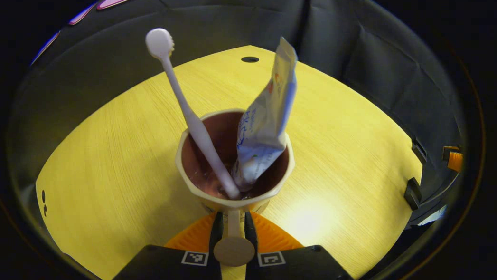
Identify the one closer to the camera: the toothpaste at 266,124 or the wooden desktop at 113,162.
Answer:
The toothpaste is nearer the lens.
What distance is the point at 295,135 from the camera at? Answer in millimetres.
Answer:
233 millimetres.
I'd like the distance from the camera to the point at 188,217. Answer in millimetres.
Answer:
Close to 148 millimetres.
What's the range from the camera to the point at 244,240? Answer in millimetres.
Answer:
The camera is 74 millimetres from the point at 244,240.
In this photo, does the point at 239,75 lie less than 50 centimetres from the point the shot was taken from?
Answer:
Yes.
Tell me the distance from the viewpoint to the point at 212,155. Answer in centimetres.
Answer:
About 11.1 centimetres from the camera.
